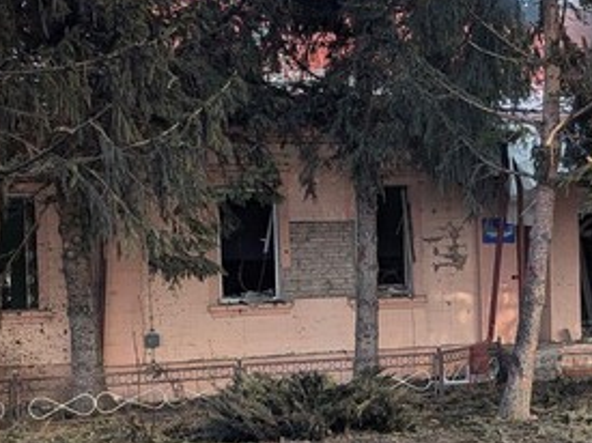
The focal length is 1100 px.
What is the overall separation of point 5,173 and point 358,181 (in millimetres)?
5160

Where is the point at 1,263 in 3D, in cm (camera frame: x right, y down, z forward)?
(-371, 53, 1494)

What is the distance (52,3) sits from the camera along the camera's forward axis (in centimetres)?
1111

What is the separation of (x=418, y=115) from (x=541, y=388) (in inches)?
166

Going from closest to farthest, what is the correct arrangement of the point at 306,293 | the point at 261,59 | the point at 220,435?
1. the point at 220,435
2. the point at 261,59
3. the point at 306,293

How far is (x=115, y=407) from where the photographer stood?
14.4 meters

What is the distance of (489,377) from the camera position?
629 inches

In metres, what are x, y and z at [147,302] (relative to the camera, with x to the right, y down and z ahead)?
(-2.04, 1.13, 16.09)

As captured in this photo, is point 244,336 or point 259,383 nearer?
point 259,383

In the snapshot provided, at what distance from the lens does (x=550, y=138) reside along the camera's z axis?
11.7m

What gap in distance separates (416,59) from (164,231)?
3245 millimetres

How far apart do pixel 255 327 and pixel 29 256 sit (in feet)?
10.7

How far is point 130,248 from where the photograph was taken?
432 inches

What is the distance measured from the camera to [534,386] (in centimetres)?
1486

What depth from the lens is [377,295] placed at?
51.4 feet

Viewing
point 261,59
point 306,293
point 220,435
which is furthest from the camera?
point 306,293

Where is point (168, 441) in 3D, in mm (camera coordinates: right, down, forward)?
(-1243, 2221, 11527)

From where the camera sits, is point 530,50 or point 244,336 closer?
point 530,50

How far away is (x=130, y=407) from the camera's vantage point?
1475cm

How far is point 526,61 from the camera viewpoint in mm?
11935

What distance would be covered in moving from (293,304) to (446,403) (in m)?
3.54

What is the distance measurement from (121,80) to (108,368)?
236 inches

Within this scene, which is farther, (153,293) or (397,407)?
(153,293)
